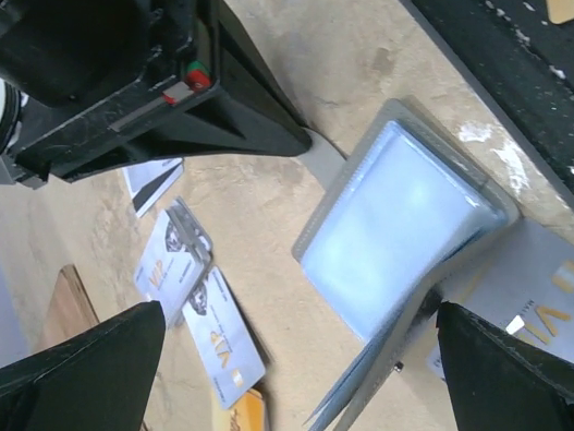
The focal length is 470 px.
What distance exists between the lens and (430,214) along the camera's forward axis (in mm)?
196

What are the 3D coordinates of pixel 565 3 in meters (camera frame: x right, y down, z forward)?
(0.097, -0.074, 0.158)

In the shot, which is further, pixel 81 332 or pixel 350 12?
pixel 81 332

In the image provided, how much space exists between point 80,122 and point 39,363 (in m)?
0.113

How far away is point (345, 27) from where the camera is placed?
235 millimetres

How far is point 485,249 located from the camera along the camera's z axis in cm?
18.9

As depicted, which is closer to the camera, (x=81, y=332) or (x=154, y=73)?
(x=154, y=73)

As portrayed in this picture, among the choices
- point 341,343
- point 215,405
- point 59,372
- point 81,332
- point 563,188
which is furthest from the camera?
point 81,332

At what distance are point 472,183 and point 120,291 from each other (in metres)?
0.361

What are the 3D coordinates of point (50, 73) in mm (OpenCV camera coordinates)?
(-84, -50, 175)

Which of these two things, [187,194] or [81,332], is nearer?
[187,194]

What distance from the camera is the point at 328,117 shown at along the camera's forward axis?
0.815 ft

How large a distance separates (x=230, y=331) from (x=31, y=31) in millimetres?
212

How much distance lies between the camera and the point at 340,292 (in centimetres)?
23.5

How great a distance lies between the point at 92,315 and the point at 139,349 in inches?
16.20

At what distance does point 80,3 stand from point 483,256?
179mm

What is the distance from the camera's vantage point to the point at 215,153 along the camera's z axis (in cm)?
23.4

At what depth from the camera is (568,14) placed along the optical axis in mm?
158

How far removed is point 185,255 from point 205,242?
0.054 feet

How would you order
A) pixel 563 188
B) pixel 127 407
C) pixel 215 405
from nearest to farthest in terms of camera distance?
1. pixel 127 407
2. pixel 563 188
3. pixel 215 405

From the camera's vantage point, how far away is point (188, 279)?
337mm

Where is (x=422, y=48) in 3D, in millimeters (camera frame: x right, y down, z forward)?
(60, -73, 205)

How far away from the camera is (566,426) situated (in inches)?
2.63
